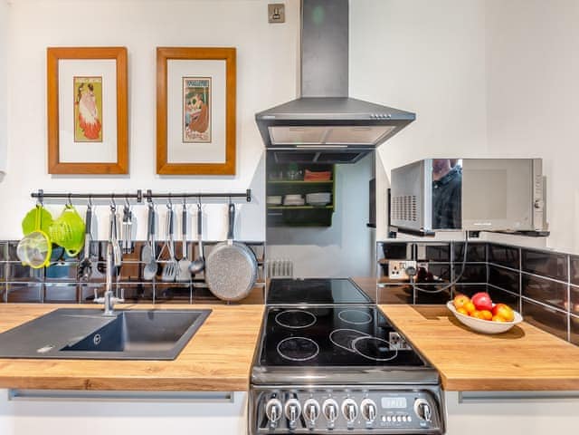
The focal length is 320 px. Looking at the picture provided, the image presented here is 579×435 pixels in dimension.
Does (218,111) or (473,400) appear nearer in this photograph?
(473,400)

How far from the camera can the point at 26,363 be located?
99 centimetres

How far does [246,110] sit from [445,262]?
1218mm

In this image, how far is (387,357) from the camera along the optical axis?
105 centimetres

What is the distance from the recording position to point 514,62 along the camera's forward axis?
1.41 metres

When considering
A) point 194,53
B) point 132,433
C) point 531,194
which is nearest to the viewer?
point 132,433

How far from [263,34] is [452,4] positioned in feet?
3.07

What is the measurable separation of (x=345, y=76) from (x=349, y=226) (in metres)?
0.68

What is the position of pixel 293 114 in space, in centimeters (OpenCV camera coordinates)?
(1, -35, 111)

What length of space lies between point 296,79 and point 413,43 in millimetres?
602

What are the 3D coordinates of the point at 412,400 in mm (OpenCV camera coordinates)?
(350, 521, 927)

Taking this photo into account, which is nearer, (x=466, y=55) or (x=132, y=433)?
(x=132, y=433)

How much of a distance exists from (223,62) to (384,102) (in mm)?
805

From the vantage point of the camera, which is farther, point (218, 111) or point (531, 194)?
point (218, 111)

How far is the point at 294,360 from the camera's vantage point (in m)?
1.03

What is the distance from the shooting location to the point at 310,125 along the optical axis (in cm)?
117

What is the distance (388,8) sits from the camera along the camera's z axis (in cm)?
159

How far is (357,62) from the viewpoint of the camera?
159cm

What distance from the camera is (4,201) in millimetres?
1593

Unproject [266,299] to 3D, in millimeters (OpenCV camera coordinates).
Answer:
(-112, 398, 1577)

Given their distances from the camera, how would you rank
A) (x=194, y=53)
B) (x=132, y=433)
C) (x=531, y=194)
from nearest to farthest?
1. (x=132, y=433)
2. (x=531, y=194)
3. (x=194, y=53)

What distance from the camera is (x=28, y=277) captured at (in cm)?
157

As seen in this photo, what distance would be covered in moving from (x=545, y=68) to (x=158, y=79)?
1.64m
